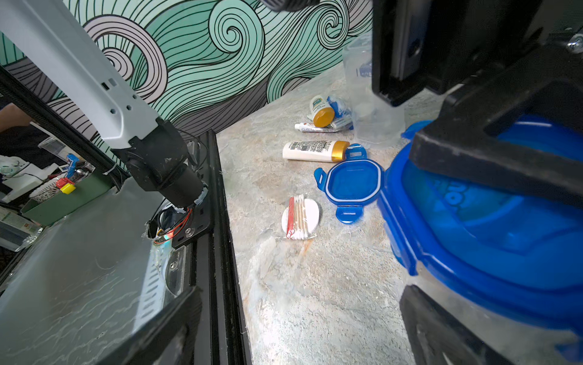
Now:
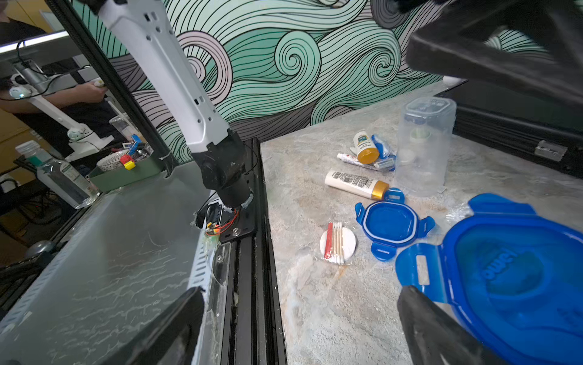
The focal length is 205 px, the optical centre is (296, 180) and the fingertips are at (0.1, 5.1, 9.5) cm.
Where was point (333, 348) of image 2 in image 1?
[302, 334]
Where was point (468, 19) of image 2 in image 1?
out of view
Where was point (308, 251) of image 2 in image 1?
[270, 234]
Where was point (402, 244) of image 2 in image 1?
[368, 201]
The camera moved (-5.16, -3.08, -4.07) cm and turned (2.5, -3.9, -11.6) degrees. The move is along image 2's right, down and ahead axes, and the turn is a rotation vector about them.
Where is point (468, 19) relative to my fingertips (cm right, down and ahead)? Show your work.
Match in image 1: out of view, so can't triangulate
Depth ≈ 10.1 cm
Right of the camera ≈ 8.5 cm
Down from the camera ≈ -7.4 cm
Offset = (right, down, depth) − fingertips = (8.5, -7.4, 10.1) − (0.1, 5.1, 9.5) = (8.4, -12.5, 0.6) cm
Would closing now pinch that exact spot? no
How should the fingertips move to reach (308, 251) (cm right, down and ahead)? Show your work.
Match in image 1: (270, 234)
Lens distortion: small
Without the rotation = (270, 234) rotated by (-2.5, 3.9, 11.6) degrees = (273, 238)
Shift in x = 273 − 308 = -35 px
Pixels from centre = 273 − 296 = -23 px
Depth = (focal length × move right − pixels from centre × move ahead) / shift = (205 × (-5.16) − (-23) × (-4.07)) / (-35) = (-1057.8 − 93.61) / (-35) = -1151.41 / (-35) = 32.9 cm
Right of the camera ≈ 1.8 cm
Down from the camera ≈ 10.7 cm
Offset = (right, down, depth) − fingertips = (1.8, 10.7, 32.9) − (0.1, 5.1, 9.5) = (1.7, 5.6, 23.4) cm
Would closing now pinch that exact spot? no
